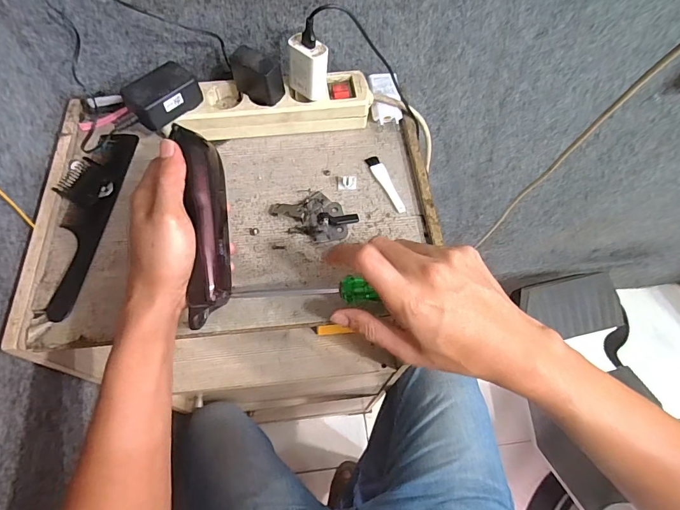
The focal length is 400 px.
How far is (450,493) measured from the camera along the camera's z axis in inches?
22.21

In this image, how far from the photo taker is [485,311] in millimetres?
291

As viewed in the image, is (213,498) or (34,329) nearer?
(34,329)

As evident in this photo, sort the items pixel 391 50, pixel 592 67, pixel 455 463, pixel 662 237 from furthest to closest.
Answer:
pixel 662 237, pixel 455 463, pixel 592 67, pixel 391 50

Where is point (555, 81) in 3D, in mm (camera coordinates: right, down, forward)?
(286, -231, 532)

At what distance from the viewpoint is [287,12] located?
0.41 m

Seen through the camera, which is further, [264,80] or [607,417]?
[264,80]

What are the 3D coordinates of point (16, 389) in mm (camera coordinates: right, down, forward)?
(-292, 122, 361)

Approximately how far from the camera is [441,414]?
2.130 ft

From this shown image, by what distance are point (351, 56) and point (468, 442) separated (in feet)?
1.86

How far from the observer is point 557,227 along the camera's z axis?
0.90 meters

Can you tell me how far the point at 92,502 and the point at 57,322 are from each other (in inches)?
6.15

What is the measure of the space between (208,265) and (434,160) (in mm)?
437

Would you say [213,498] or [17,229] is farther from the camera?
[213,498]

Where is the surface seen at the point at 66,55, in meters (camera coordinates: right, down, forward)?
(-0.289, -0.210, 0.422)

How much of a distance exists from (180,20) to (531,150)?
537mm

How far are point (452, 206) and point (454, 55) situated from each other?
0.34 m

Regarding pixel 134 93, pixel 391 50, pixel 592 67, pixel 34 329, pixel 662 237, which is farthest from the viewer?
pixel 662 237

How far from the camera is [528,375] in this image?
0.28 metres

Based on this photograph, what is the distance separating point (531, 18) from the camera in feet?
1.47

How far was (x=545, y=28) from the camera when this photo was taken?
461 mm

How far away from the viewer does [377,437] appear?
0.77 m

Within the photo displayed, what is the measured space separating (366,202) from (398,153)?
0.251 ft
